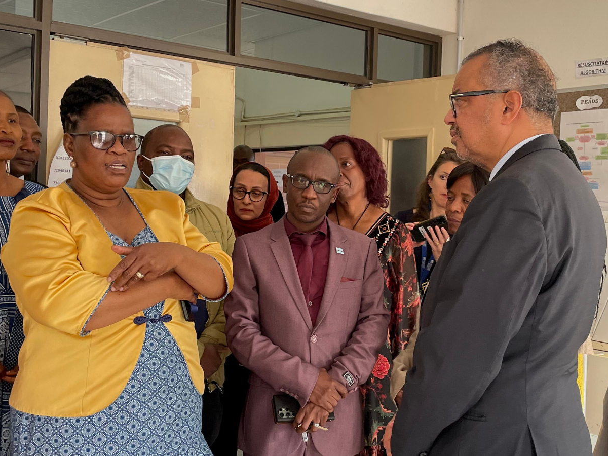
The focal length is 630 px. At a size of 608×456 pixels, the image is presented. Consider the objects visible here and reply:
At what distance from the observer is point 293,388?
213 centimetres

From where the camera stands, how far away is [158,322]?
162 centimetres

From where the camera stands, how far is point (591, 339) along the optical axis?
3389 mm

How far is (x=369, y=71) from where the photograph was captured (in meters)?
4.84

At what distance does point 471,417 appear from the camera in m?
1.42

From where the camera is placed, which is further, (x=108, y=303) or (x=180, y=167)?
(x=180, y=167)

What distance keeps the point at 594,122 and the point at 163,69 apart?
2.82 meters

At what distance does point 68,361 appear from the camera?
1.48 meters

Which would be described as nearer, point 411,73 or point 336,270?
point 336,270

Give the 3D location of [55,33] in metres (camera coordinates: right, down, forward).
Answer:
(-1.36, -1.06, 3.37)

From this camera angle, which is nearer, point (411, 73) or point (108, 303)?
point (108, 303)

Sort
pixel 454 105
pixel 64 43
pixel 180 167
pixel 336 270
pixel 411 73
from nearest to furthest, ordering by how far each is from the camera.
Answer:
pixel 454 105 < pixel 336 270 < pixel 180 167 < pixel 64 43 < pixel 411 73

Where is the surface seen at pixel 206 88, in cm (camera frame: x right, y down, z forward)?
(-61, -87, 393)

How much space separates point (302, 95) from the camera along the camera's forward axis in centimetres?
803

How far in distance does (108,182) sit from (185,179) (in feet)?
3.74

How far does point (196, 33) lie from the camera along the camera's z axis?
13.1 feet

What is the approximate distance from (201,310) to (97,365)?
39.7 inches

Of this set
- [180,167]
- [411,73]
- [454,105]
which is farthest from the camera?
[411,73]

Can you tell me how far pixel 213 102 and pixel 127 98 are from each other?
57 centimetres

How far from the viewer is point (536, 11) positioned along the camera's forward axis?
4.58 m

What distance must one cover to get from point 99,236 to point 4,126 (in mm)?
974

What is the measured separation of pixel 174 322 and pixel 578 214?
101 cm

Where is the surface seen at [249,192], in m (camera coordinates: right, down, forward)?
(-0.29, -0.19, 3.32)
